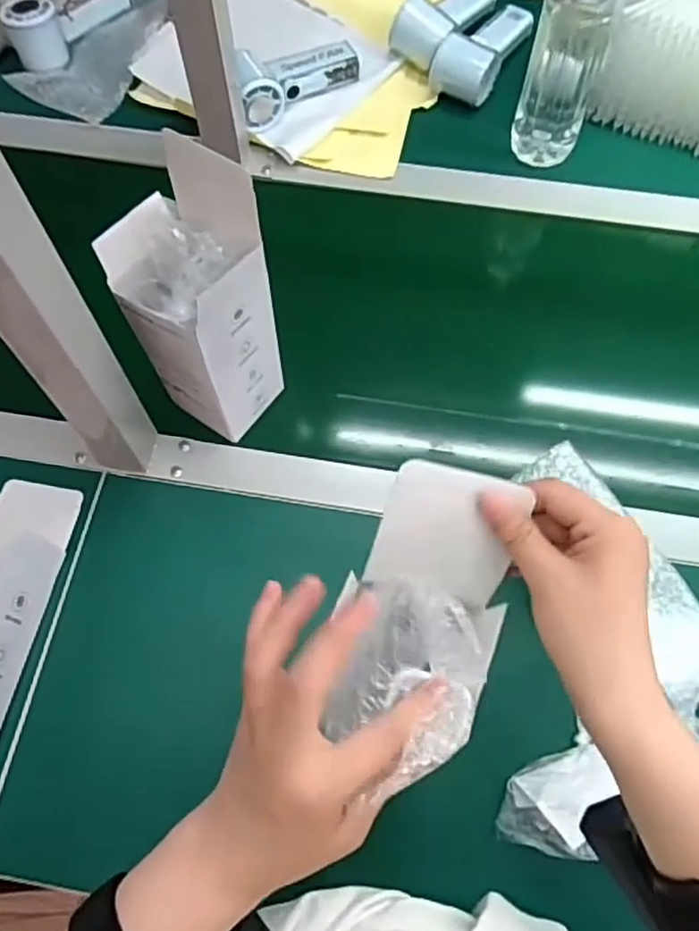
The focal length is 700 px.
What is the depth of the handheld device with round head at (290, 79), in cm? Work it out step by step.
Edges: (239, 87), (359, 76)
Physical size ≈ 12.6 cm
Apparent size = sqrt((359 - 239)^2 + (87 - 76)^2) = 121 px
Depth = focal length * physical size / apparent size = 700 * 12.6 / 121 = 72.9 cm
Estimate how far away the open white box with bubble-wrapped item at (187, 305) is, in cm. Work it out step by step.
Edges: (175, 132), (226, 440)
Physical size ≈ 22.9 cm
Apparent size = sqrt((226 - 175)^2 + (440 - 132)^2) = 312 px
Depth = focal length * physical size / apparent size = 700 * 22.9 / 312 = 51.4 cm
